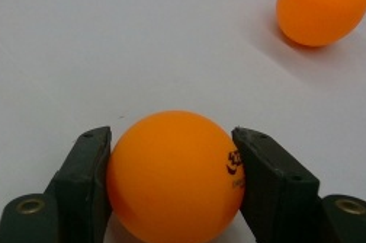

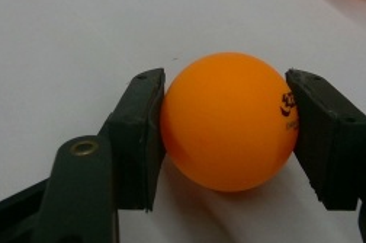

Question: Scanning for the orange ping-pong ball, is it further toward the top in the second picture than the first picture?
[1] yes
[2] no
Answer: 1

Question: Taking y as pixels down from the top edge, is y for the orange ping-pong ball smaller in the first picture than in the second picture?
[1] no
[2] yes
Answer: 1

